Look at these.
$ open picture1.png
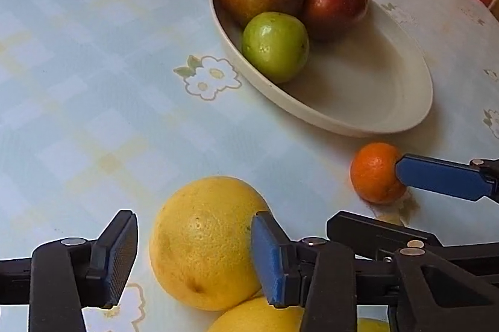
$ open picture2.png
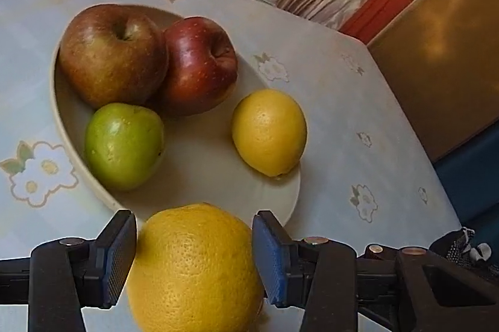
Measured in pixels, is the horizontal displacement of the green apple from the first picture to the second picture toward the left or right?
Left
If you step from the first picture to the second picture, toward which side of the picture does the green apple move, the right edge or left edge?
Left edge
